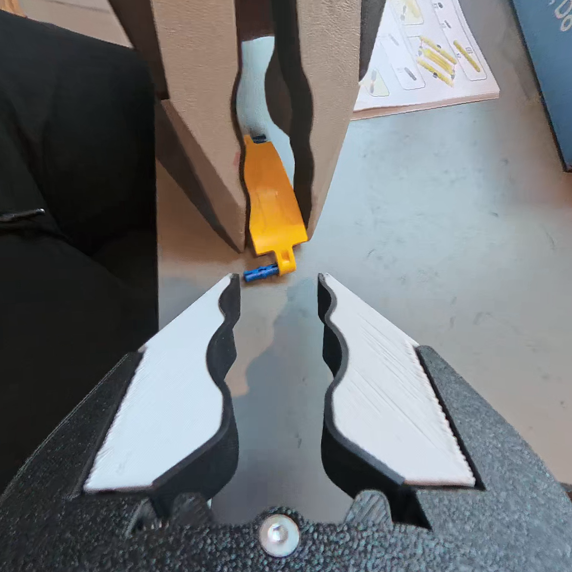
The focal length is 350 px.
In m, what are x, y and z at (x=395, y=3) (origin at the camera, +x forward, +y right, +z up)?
(0.240, 0.069, 0.178)

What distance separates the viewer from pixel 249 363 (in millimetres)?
147

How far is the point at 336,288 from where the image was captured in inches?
4.89

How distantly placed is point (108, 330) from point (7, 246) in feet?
0.275

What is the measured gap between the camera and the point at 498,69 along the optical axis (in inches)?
10.04

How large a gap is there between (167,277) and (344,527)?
0.401ft

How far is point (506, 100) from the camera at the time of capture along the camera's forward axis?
248 millimetres

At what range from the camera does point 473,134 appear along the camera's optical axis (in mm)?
229

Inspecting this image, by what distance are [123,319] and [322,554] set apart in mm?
237

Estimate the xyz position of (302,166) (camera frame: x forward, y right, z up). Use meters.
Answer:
(0.150, 0.007, 0.048)

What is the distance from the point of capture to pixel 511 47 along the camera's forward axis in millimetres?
266

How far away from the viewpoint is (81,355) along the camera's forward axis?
0.216 m

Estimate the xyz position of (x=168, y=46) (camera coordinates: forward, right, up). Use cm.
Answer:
(11.1, -3.6, 7.1)

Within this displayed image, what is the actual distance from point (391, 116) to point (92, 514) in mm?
230

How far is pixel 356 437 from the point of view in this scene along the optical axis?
0.225ft

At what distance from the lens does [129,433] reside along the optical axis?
0.225ft
